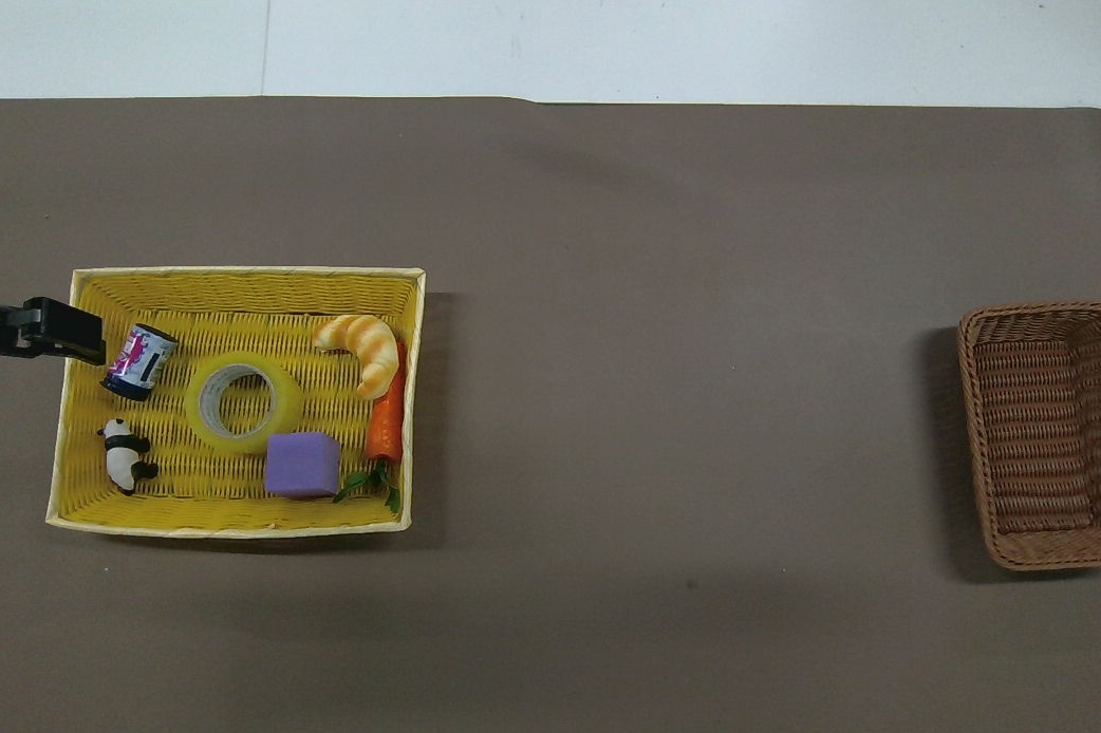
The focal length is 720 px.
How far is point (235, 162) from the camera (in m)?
0.920
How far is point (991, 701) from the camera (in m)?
0.834
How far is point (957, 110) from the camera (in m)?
0.934
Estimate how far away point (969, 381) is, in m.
0.836
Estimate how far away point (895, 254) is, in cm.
90.1
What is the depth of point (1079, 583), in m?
0.852
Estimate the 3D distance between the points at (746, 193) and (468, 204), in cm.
35.3
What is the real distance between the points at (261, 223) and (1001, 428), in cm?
93.1
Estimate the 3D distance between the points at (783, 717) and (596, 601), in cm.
24.9
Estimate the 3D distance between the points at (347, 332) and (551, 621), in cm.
41.1
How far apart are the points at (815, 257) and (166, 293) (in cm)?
78.2
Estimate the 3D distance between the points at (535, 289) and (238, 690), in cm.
57.3
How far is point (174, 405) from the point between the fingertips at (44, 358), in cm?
26.2
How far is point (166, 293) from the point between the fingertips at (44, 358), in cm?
26.4
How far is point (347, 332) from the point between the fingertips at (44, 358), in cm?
29.8
